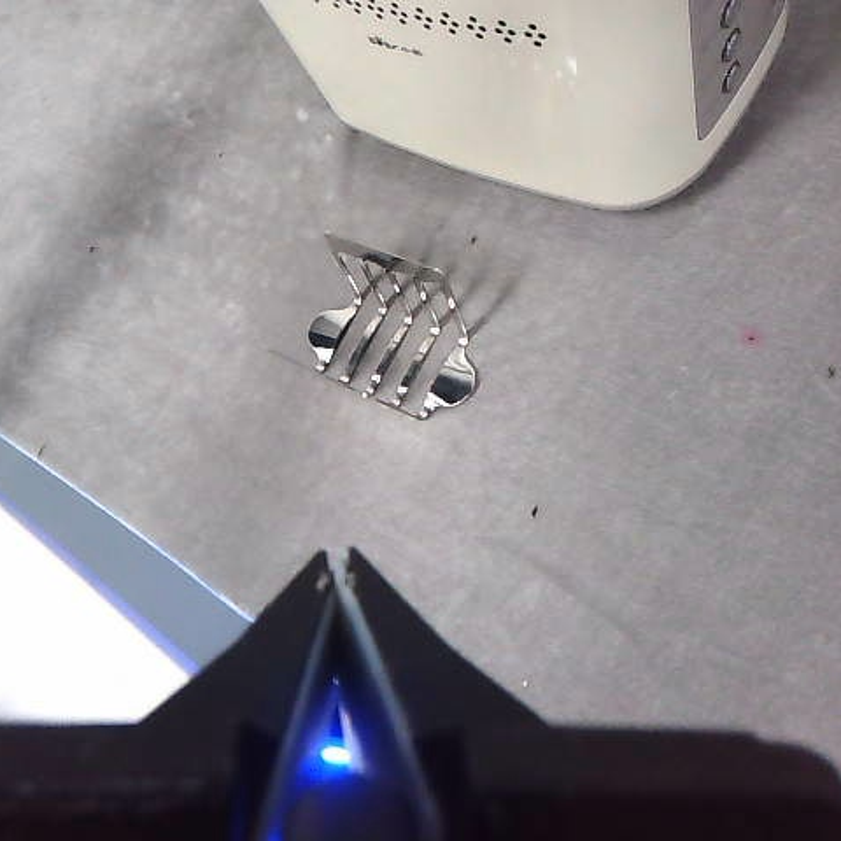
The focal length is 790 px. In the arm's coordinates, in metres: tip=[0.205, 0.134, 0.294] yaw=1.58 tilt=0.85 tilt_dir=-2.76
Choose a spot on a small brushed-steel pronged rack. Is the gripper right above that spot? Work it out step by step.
Small brushed-steel pronged rack: pixel (395, 337)
Going straight down, the gripper lands at: (568, 711)
Gap right in the image ≈ -0.077 m
Gap up in the image ≈ 0.208 m
Image right, in the arm's axes = (cos(yaw), sin(yaw)) = (cos(1.58), sin(1.58)) = (-0.009, 1.000)
Image up, in the arm's axes = (-sin(yaw), cos(yaw)) = (-1.000, -0.009)
Move = gap right × image right + gap up × image up = -0.077 × (-0.009, 1.000) + 0.208 × (-1.000, -0.009) = (-0.207, -0.079) m
Target = tip + move = (0.205, 0.134) + (-0.207, -0.079) = (-0.002, 0.055) m
Distance to move = √((-0.207)² + (-0.079)²) = 0.222 m
Lined up (within 0.02 m)? 0.222 ≥ 0.02, so no
